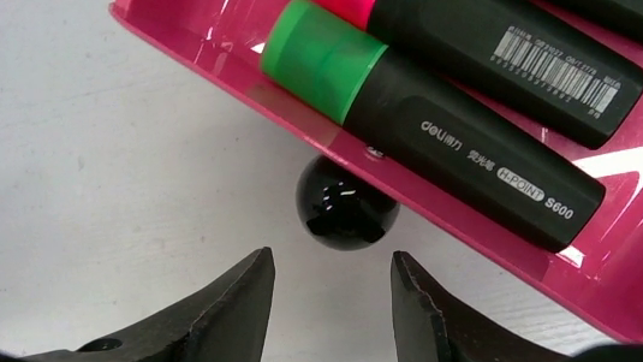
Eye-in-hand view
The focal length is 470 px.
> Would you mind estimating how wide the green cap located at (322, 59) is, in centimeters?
3.1 centimeters
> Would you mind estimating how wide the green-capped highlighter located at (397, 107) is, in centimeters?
2.5 centimeters
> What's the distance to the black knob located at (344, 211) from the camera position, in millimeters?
129 millimeters
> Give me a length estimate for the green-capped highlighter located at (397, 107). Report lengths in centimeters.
10.3 centimeters
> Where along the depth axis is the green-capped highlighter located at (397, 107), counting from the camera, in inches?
5.2 inches
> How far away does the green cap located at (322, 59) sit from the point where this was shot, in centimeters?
13.5 centimeters
